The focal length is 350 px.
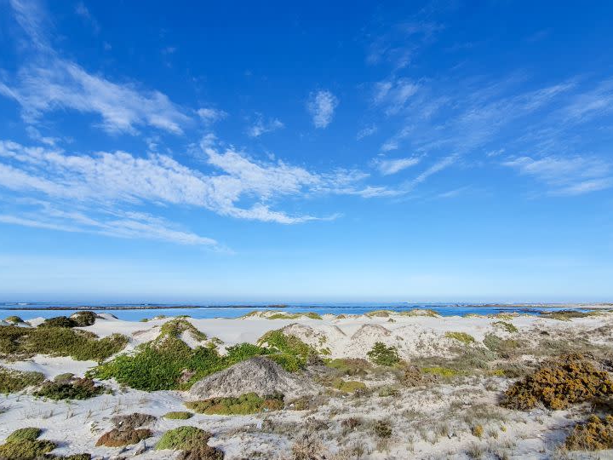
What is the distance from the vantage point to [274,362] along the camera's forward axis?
23.5 meters

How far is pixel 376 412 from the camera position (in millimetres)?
16562

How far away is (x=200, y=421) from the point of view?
54.3 ft

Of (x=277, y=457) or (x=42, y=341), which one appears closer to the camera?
(x=277, y=457)

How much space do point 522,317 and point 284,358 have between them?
1506 inches

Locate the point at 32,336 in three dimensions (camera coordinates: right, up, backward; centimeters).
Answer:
(-1940, -772, -2712)

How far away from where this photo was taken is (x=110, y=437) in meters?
13.8

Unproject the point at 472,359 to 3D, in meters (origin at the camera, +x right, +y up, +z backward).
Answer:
(13.14, -10.32, -26.83)

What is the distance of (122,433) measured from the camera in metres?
14.1

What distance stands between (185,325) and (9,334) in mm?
11410

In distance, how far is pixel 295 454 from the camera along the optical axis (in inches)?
472

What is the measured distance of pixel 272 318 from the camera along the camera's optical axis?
158 ft

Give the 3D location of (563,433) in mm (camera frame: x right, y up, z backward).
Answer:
(9250, -7367, -11926)

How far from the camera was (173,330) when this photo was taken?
29359 mm

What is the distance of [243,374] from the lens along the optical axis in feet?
69.9

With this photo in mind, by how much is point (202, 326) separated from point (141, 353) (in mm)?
10405

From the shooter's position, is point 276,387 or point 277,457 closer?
point 277,457

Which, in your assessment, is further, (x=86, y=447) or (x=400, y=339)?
(x=400, y=339)

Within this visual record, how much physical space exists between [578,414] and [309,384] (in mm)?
13904

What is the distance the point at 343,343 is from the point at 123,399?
56.6 feet

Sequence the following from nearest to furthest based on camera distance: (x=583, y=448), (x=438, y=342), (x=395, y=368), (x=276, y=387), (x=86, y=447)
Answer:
(x=583, y=448)
(x=86, y=447)
(x=276, y=387)
(x=395, y=368)
(x=438, y=342)

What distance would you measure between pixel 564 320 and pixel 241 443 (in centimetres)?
4801

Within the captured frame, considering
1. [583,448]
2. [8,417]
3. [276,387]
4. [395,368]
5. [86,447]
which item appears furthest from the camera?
[395,368]
